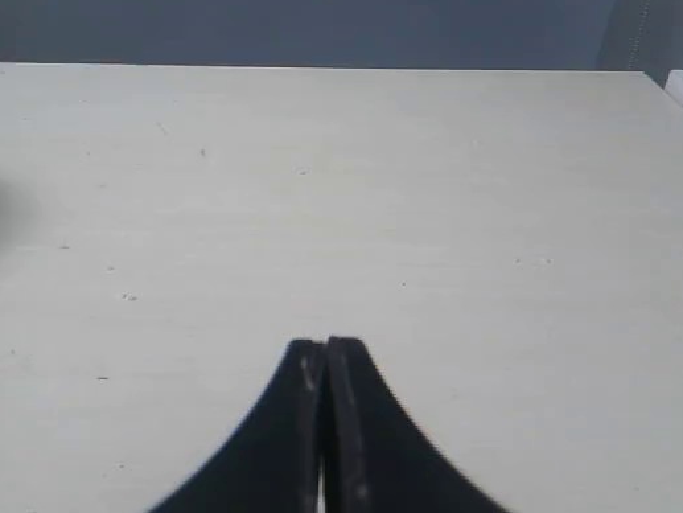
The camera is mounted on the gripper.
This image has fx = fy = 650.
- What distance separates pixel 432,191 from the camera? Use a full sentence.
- The camera is separated from pixel 432,191 by 49.1cm.
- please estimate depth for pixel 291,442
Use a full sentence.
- Along the camera's viewing axis, pixel 291,442 is 8.3cm out.
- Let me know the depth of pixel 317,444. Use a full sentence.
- From where the picture was taken, pixel 317,444 is about 8.8cm away.
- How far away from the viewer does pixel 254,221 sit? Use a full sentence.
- The distance from the camera to pixel 254,221 is 45.2cm.
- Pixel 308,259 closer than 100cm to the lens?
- Yep
